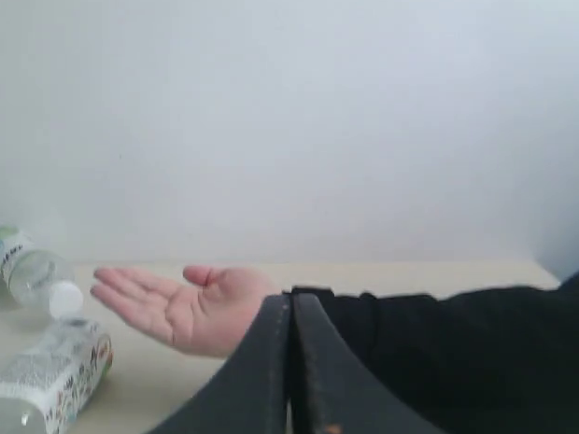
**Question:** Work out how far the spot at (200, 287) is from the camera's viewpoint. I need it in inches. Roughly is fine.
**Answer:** 15 in

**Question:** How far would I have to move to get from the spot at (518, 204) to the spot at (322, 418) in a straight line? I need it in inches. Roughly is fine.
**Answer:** 29 in

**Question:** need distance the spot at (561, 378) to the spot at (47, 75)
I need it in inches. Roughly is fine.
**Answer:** 26 in

